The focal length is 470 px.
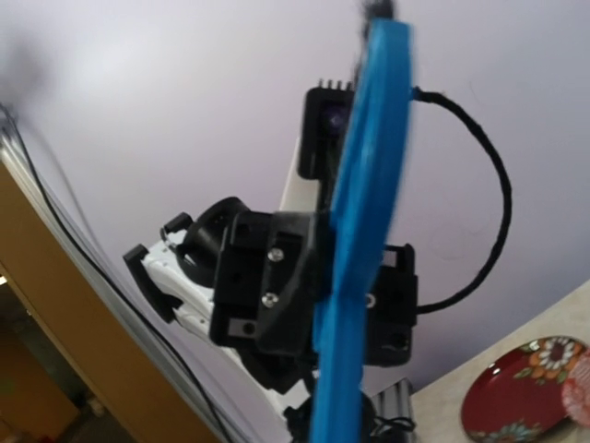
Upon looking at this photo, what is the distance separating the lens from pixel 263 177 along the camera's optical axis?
65.3 cm

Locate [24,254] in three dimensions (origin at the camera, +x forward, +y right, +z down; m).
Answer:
(1.379, -0.849, 0.104)

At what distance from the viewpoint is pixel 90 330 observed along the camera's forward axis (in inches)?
55.84

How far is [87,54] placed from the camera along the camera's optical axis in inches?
25.52

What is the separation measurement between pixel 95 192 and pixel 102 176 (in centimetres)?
2.9

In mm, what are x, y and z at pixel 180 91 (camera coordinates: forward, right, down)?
(641, -155, -183)

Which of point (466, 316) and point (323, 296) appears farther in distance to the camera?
point (466, 316)

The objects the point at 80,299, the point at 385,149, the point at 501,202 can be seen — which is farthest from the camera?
the point at 80,299

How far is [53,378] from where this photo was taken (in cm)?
413.9

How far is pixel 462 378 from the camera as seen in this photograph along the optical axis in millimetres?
591

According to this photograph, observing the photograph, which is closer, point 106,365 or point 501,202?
point 501,202

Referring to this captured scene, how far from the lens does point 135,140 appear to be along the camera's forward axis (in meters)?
0.67

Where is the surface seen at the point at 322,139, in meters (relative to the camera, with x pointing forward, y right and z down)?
(0.240, 0.016, -0.042)

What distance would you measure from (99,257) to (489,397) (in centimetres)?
60.1

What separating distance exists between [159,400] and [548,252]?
1275 mm

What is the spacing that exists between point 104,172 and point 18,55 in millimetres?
242

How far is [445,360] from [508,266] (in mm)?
171

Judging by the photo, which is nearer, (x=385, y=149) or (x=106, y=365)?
(x=385, y=149)

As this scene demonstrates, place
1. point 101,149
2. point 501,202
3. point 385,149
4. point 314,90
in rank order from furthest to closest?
point 101,149
point 501,202
point 314,90
point 385,149

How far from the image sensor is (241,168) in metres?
0.66

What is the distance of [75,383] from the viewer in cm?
416.0

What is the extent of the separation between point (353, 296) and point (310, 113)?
153 mm

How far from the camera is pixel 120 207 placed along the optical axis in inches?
27.55
